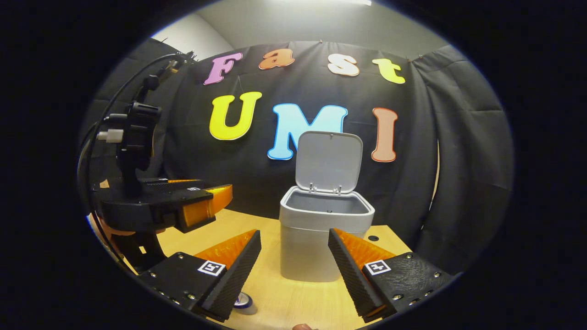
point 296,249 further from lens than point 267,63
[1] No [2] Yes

1

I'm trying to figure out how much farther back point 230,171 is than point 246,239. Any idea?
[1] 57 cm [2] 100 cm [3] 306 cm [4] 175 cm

1

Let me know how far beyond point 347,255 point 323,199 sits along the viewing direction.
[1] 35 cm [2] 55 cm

1

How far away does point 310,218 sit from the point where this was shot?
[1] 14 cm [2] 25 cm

2

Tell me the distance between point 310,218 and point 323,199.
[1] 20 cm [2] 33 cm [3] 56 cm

1

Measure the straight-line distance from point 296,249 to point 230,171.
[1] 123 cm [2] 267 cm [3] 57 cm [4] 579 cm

3

